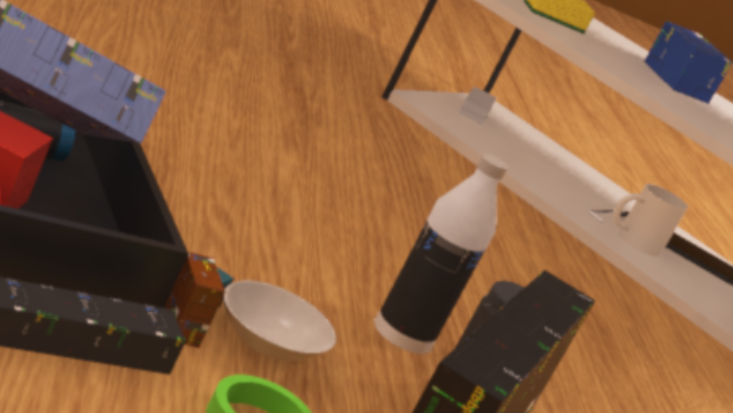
How far is it from the spot at [125, 278] over to the box at pixel [195, 298] in metres?
0.07 m

which is nearer, the box at pixel [195, 298] or the spot at [213, 0]
The box at pixel [195, 298]

Pick the nearer of the spot at [34, 155] and the spot at [373, 298].
The spot at [34, 155]

Need depth of the spot at [125, 278] from the camera. Give it in metres.
1.30 m

How far does the spot at [90, 208] lie from the point of view of this shot in metres?
1.46 m

How far does the camera sit from the spot at [724, 285] in metres?
2.14 m

